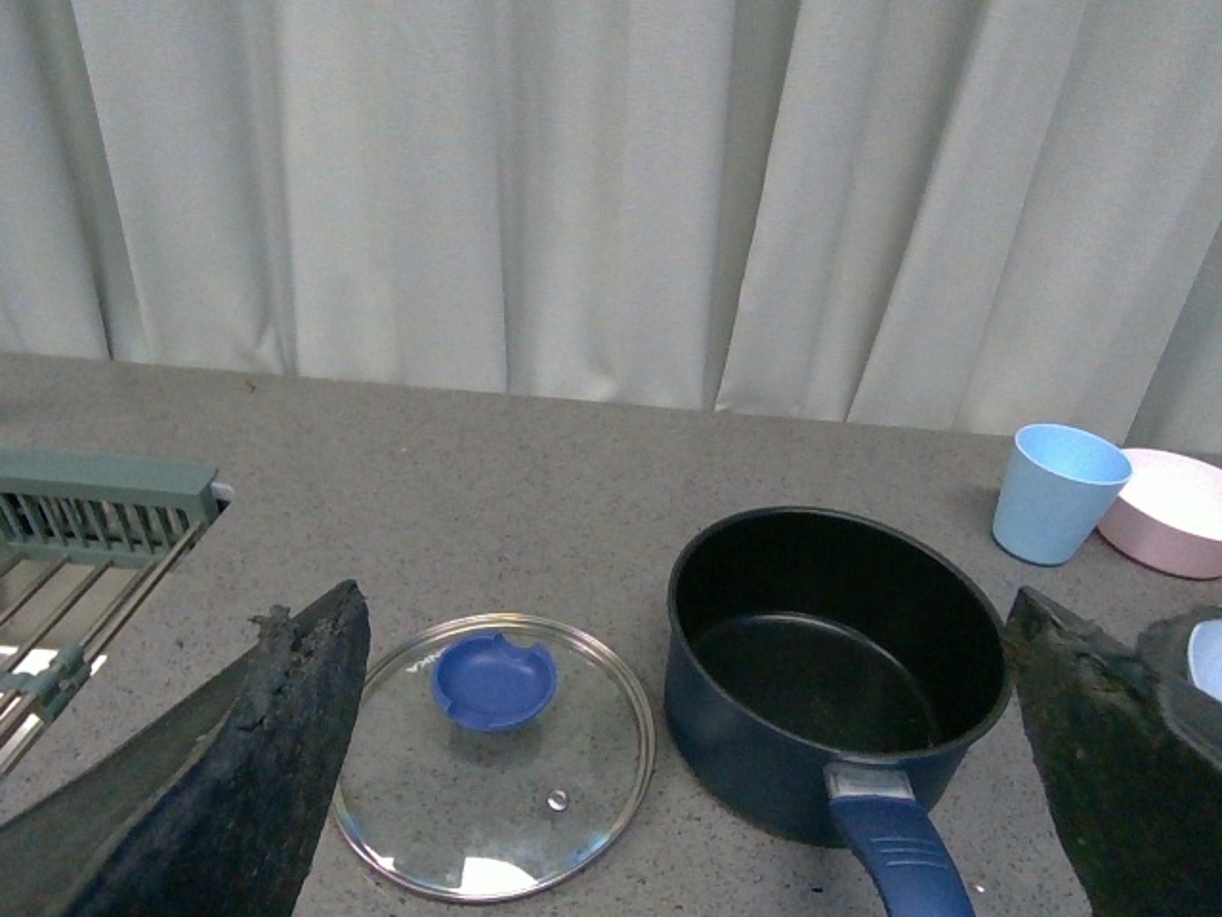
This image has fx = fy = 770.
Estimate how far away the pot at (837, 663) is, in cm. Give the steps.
True size ≈ 17.7 cm
Edge pixels: (804, 841), (860, 518)
Apparent size = √((860 − 804)² + (841 − 518)²) = 328 px
Depth = focal length × true size ÷ apparent size = 770 × 17.7 ÷ 328 = 41.6 cm
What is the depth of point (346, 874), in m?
0.339
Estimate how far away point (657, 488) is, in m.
0.610
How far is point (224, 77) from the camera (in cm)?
59.7
